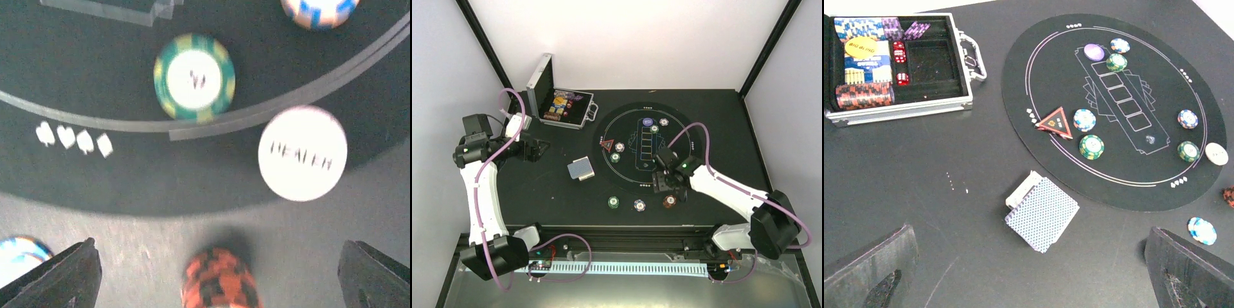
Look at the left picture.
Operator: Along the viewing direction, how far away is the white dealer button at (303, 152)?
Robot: Roughly 15.9 centimetres.
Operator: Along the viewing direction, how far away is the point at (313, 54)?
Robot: Roughly 15.7 centimetres.
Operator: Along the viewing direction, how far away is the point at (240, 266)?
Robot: Roughly 16.4 centimetres.
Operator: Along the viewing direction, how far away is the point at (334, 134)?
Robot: Roughly 15.9 centimetres.
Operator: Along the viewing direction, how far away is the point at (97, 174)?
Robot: Roughly 16.6 centimetres.
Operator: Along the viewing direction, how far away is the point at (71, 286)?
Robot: Roughly 7.9 centimetres.
